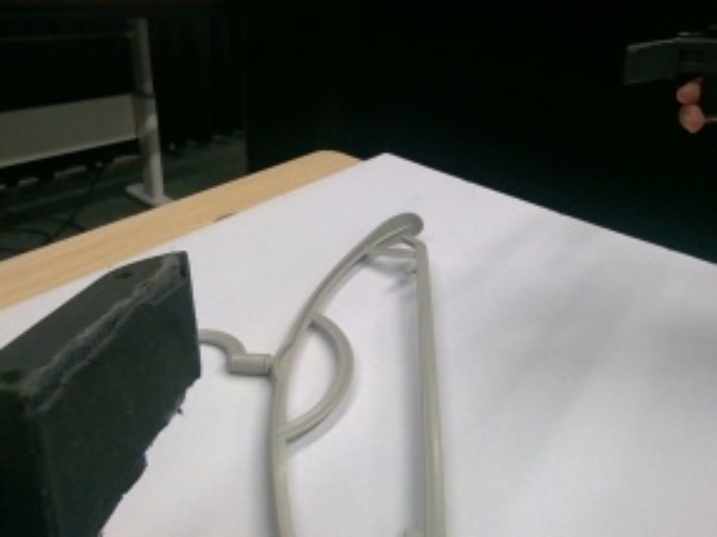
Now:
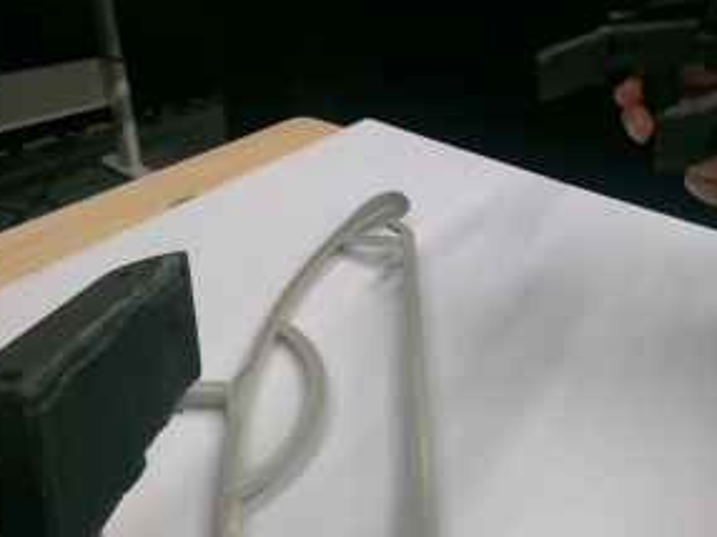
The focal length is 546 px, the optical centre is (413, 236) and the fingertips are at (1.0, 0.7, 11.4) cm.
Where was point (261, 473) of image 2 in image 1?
[302, 422]
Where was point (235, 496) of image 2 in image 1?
[283, 437]
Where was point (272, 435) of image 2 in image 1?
[308, 397]
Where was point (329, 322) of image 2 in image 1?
[352, 318]
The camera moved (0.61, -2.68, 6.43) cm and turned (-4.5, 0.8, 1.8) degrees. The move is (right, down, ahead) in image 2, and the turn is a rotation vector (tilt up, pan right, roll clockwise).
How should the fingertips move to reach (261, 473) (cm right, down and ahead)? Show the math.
Match in image 1: (302, 422)
Lens distortion: small
Corrected for the turn = (302, 422) rotated by (4.5, -0.8, -1.8) degrees = (302, 379)
Parallax in y = 379 - 473 = -94 px
Pixels from centre = 379 - 236 = 143 px
Depth = (focal length * move down - pixels from centre * move ahead) / parallax = (546 * (-2.68) - 143 * 6.43) / (-94) = (-1463.28 - 919.49) / (-94) = -2382.77 / (-94) = 25.3 cm
Right of the camera = (x - centre x) * depth / focal length = (261 - 413) * 25.3 / 546 = -7.0 cm
Down from the camera = (y - centre y) * depth / focal length = (473 - 236) * 25.3 / 546 = 11.0 cm
From the fingertips = (right, down, depth) - fingertips = (-7.0, 11.0, 25.3) - (1.0, 0.7, 11.4) = (-8.0, 10.3, 13.9) cm
Between the fingers? no
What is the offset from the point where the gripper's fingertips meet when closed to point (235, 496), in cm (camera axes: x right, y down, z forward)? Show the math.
Match in image 1: (283, 437)
Lens distortion: small
Corrected for the turn = (283, 437) rotated by (4.5, -0.8, -1.8) degrees = (284, 394)
Parallax in y = 394 - 496 = -102 px
Pixels from centre = 394 - 236 = 158 px
Depth = (focal length * move down - pixels from centre * move ahead) / parallax = (546 * (-2.68) - 158 * 6.43) / (-102) = (-1463.28 - 1015.94) / (-102) = -2479.22 / (-102) = 24.3 cm
Right of the camera: about -8.0 cm
Down from the camera: about 11.7 cm
From the fingertips = (right, down, depth) - fingertips = (-8.0, 11.7, 24.3) - (1.0, 0.7, 11.4) = (-9.0, 11.0, 12.9) cm
Between the fingers? no
